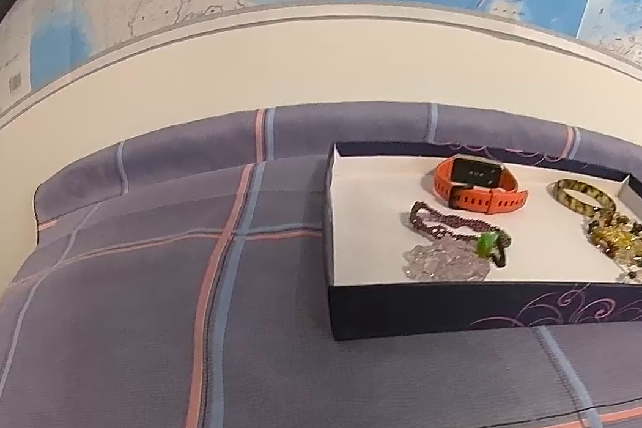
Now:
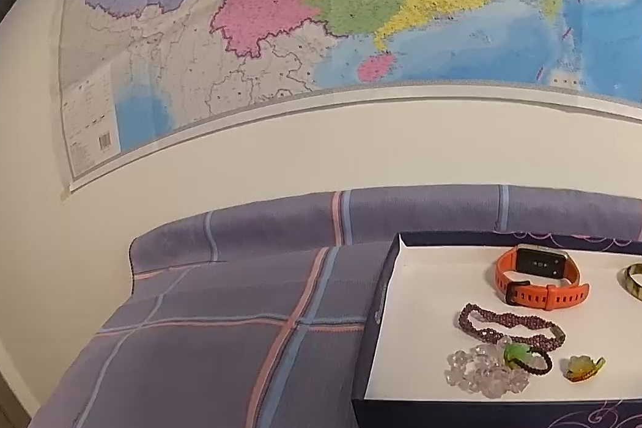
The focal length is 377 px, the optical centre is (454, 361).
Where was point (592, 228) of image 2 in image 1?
[518, 146]
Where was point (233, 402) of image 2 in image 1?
[175, 321]
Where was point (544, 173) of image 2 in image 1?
[473, 94]
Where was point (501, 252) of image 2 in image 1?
[438, 162]
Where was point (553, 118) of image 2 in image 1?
[488, 43]
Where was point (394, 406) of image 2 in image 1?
[371, 290]
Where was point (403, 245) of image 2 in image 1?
[338, 155]
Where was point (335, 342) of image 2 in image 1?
[278, 248]
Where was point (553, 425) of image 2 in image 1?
[526, 308]
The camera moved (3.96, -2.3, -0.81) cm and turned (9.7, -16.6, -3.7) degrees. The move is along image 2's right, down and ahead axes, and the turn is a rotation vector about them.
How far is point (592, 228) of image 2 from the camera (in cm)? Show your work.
Match in image 1: (518, 146)
Lens distortion: too large to triangulate
Depth by eye ≈ 36.7 cm
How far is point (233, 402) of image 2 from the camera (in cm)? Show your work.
Match in image 1: (175, 321)
Lens distortion: too large to triangulate
Depth by eye ≈ 19.4 cm
